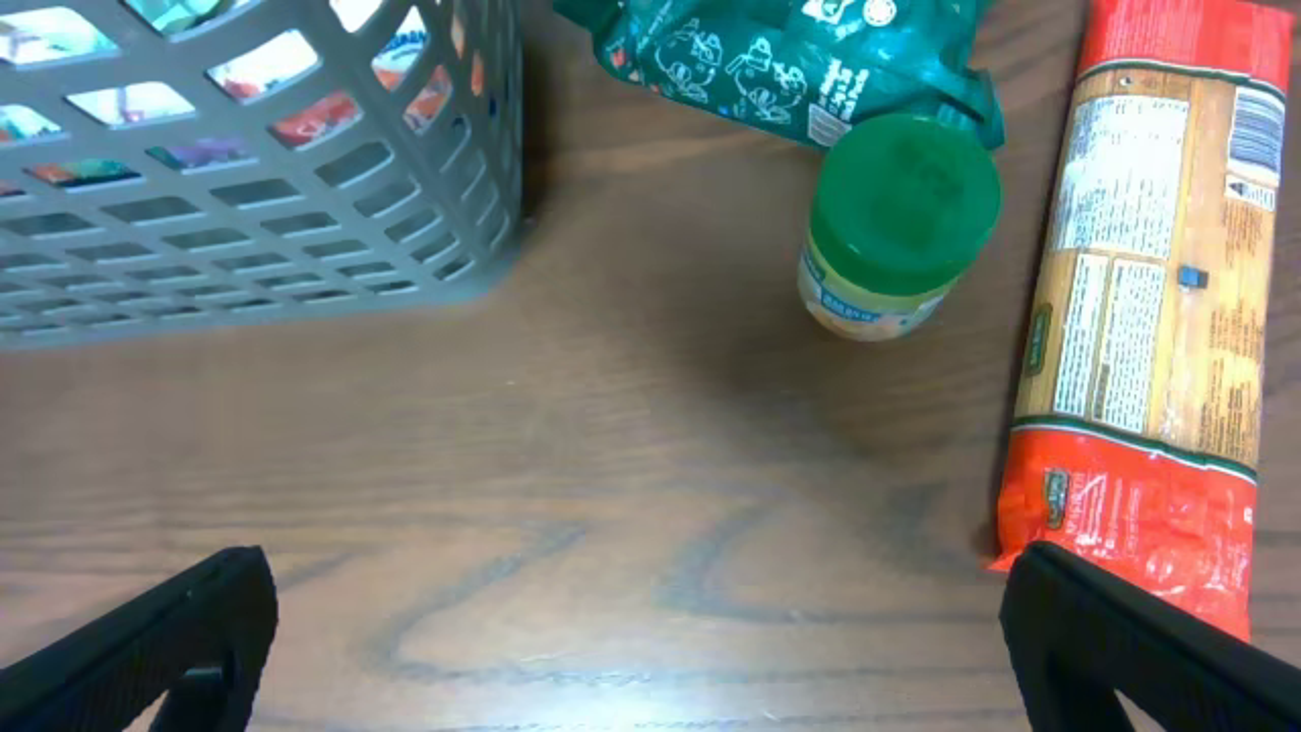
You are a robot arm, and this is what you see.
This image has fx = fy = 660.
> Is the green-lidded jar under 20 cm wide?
yep
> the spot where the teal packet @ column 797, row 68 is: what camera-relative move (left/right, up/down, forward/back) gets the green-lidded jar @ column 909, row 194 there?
left: 3.0 cm / up: 6.7 cm / forward: 4.6 cm
